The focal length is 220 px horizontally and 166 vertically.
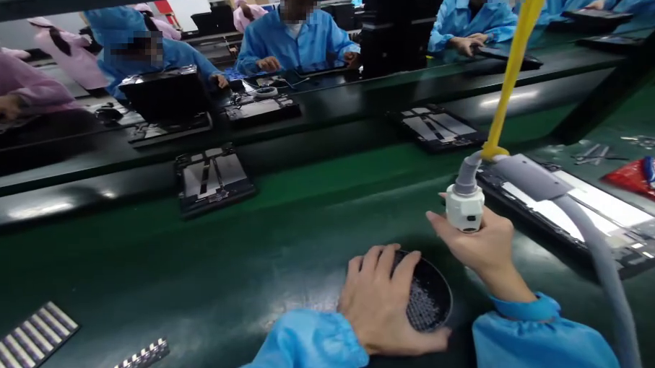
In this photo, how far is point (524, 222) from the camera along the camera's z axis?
386 millimetres

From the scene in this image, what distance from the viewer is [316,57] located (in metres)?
1.08

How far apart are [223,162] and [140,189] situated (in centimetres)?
20.4

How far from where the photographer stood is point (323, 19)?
3.139 ft

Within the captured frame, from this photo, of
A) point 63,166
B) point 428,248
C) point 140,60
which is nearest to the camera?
point 428,248

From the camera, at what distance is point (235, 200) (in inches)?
17.46

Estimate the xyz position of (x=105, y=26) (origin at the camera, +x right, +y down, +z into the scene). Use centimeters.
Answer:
(-71.2, -66.7, 58.5)

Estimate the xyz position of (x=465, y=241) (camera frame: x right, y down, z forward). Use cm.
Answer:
(15.1, 8.2, 27.3)

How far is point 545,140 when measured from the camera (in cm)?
49.3

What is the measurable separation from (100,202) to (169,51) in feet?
3.06

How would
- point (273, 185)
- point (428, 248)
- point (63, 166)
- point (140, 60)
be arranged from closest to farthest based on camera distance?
1. point (428, 248)
2. point (273, 185)
3. point (63, 166)
4. point (140, 60)

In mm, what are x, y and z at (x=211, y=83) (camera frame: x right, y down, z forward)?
(-551, -634, 955)

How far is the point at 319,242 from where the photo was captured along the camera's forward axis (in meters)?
0.39

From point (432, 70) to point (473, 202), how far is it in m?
1.12

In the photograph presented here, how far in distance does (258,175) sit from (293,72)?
2.640 ft

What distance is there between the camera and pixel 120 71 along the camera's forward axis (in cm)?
81.2

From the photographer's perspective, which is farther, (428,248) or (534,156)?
(534,156)

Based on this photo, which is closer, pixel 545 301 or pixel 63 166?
pixel 545 301

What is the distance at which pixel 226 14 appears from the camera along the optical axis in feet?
7.92

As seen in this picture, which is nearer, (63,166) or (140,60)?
(63,166)

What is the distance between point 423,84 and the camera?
1021 mm

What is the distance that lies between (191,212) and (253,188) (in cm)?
12.8

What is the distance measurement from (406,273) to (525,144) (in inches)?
17.69
